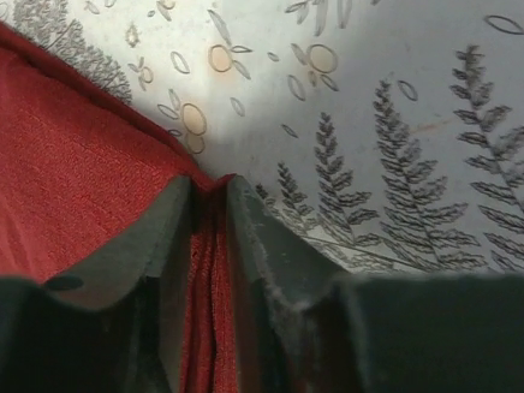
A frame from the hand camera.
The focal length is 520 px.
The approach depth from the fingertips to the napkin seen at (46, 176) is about 4.2 centimeters.
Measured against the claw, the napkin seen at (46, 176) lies left.
